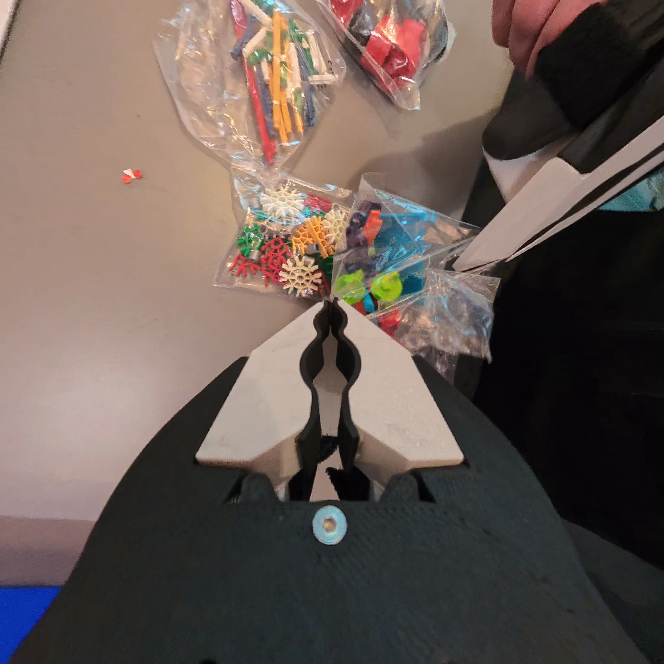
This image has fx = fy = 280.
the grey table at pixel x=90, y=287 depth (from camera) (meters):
0.22
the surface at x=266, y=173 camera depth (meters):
0.25
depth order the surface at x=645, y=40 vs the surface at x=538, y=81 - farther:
surface at x=538, y=81
